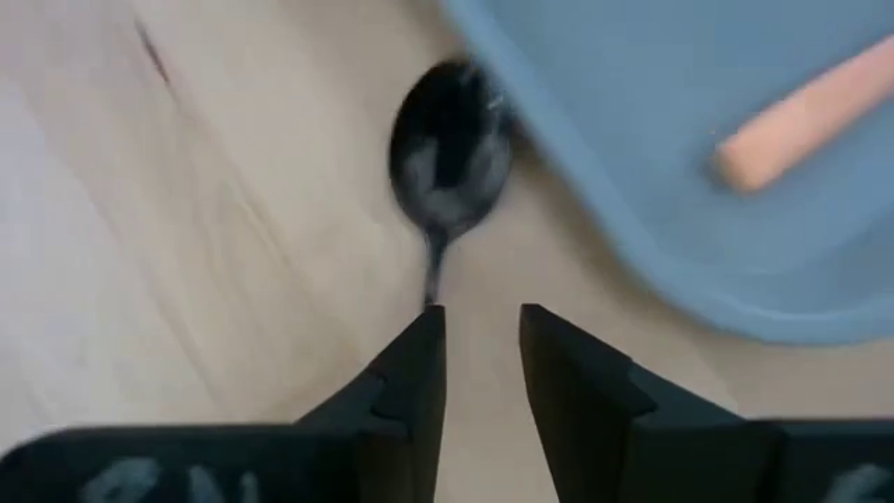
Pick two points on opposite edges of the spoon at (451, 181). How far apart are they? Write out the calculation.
Real size ≈ 3.8 cm
Opposite edges: (393, 186), (506, 177)
Apparent size = √((506 − 393)² + (186 − 177)²) = 113 px
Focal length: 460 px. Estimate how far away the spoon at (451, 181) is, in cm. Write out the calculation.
Depth = focal length × real size / apparent size = 460 × 3.8 / 113 = 15.5 cm
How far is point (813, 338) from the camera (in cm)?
14.0
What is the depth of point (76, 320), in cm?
15.2
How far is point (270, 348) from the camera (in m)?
0.153
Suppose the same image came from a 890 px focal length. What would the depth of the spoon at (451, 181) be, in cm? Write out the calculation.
Depth = focal length × real size / apparent size = 890 × 3.8 / 113 = 29.9 cm
